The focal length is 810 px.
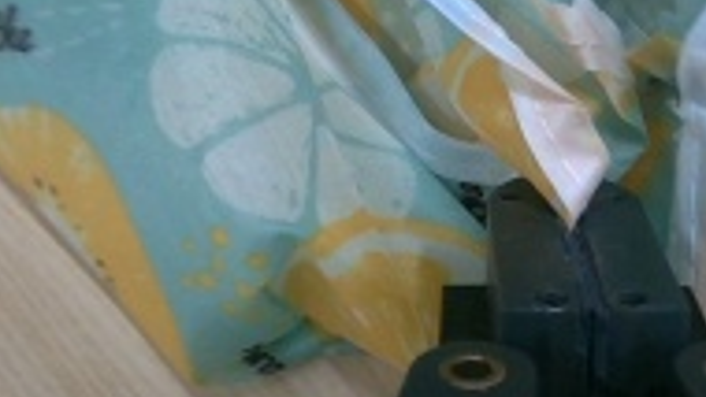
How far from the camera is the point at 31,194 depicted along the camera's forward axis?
0.112 meters

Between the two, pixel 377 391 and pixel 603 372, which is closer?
pixel 603 372

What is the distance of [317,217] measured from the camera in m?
0.097

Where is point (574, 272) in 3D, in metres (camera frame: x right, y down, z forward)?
(0.023, 0.008, 0.081)

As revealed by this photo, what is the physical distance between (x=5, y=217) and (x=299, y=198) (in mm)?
55

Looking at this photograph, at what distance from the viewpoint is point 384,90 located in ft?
0.349

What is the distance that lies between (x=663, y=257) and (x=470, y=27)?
3.6cm

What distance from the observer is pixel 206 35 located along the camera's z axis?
10.1cm

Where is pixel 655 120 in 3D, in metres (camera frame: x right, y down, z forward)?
(0.038, -0.010, 0.097)

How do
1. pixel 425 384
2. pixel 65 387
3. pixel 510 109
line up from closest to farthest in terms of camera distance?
1. pixel 425 384
2. pixel 510 109
3. pixel 65 387

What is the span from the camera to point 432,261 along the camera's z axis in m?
0.096

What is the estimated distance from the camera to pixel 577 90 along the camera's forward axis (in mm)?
99

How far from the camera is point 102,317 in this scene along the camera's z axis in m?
0.123

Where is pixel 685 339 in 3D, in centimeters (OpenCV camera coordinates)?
(3.2, 1.4, 7.3)

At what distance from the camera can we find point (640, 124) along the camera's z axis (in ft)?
0.319

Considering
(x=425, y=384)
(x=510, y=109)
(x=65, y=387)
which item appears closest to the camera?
(x=425, y=384)

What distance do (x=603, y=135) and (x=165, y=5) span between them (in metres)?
0.056

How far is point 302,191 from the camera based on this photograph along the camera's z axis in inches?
3.85

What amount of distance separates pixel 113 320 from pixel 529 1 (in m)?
0.073

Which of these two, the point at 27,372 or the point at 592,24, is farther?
the point at 27,372

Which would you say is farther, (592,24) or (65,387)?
(65,387)

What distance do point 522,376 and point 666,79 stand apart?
0.153ft

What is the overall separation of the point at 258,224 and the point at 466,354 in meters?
0.035
